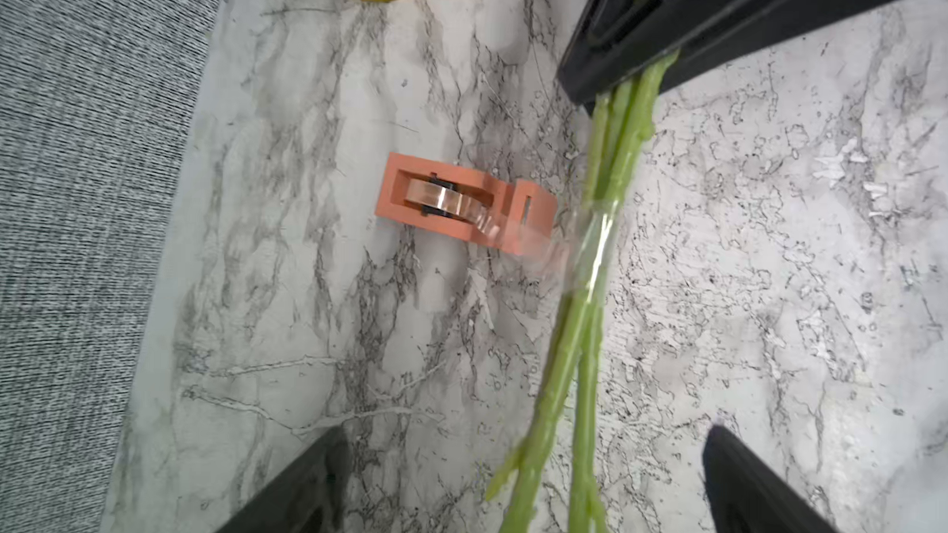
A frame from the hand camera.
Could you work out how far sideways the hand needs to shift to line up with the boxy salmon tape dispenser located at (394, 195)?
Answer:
left 0.083 m
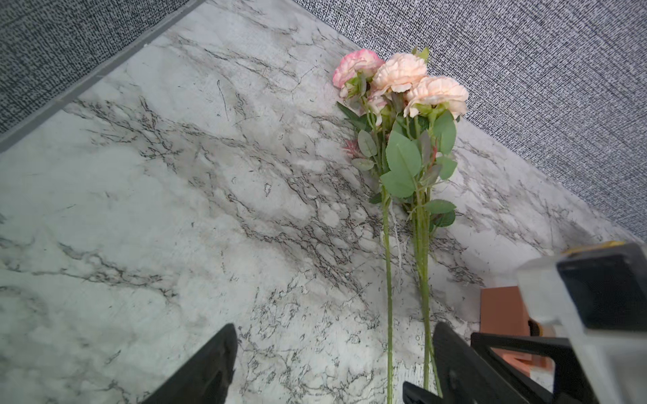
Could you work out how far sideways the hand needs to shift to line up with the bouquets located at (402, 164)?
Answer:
right 0.079 m
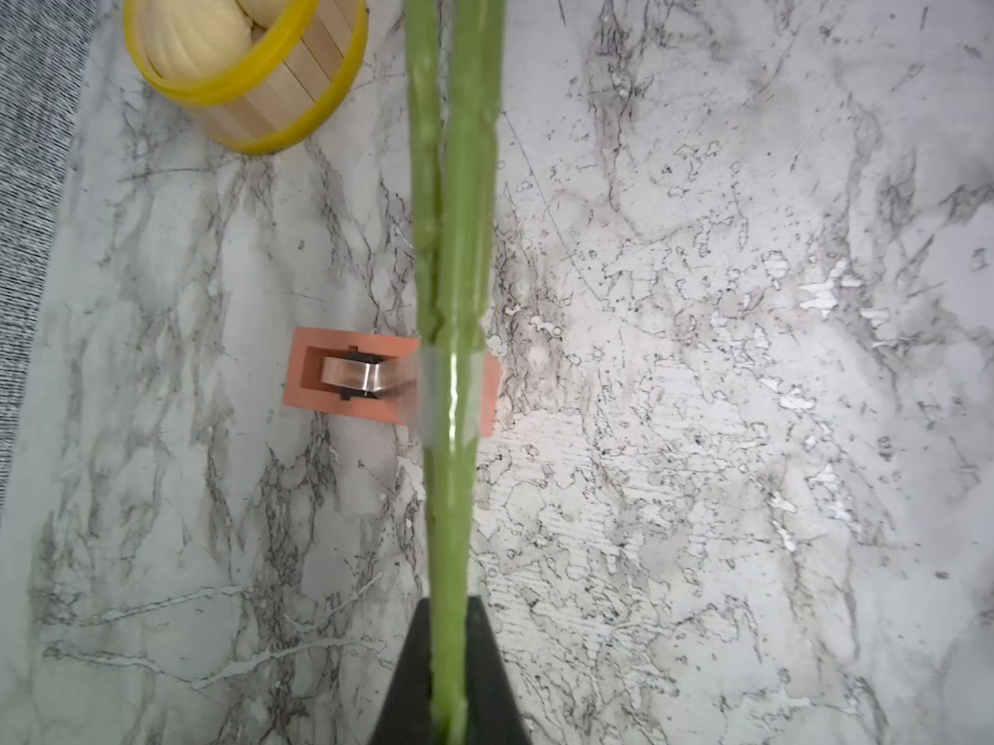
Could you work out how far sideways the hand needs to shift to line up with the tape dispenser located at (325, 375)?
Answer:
left 0.059 m
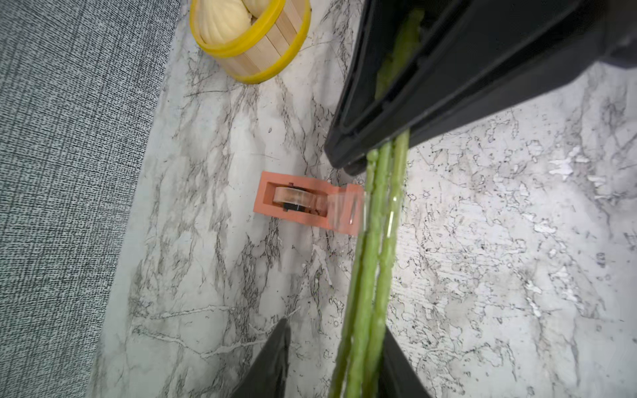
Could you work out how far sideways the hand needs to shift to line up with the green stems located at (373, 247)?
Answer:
right 0.016 m
